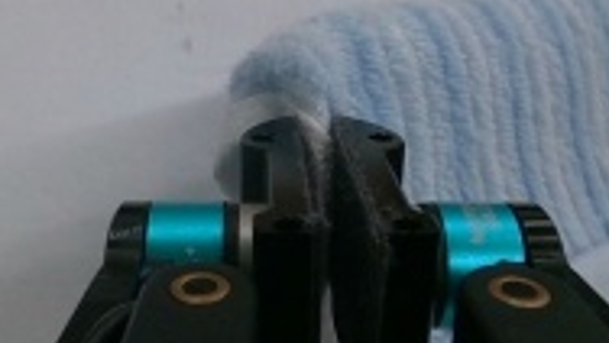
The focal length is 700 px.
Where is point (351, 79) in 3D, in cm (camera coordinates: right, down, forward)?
(0.8, -1.6, 12.5)

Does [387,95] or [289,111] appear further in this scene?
[387,95]

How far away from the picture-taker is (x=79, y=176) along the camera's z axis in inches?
5.05

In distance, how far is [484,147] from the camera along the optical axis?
151 mm

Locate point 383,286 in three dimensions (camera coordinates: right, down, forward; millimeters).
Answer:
(8, 12, 78)

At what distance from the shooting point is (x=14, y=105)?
0.430 feet

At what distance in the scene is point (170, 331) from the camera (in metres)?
0.064

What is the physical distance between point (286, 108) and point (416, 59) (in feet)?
0.134

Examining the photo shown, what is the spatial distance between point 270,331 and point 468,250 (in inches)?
0.95

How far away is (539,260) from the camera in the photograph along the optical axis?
0.082 meters

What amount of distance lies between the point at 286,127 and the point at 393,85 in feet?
0.131

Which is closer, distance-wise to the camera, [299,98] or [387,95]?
[299,98]

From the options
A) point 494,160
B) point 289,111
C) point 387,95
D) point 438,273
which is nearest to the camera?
point 438,273

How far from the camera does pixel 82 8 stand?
152 mm

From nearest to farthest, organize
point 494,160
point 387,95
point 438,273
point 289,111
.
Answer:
point 438,273 → point 289,111 → point 387,95 → point 494,160

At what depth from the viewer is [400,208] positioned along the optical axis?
0.081m

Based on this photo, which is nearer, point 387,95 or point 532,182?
point 387,95

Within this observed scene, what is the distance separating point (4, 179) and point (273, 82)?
0.171ft

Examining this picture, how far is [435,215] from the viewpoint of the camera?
84 mm

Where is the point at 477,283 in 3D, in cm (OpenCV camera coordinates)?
(1.7, 1.1, 7.4)

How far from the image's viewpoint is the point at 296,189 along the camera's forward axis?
8.5cm

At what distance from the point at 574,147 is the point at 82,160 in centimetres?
11.0

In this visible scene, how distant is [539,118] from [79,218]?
0.331ft
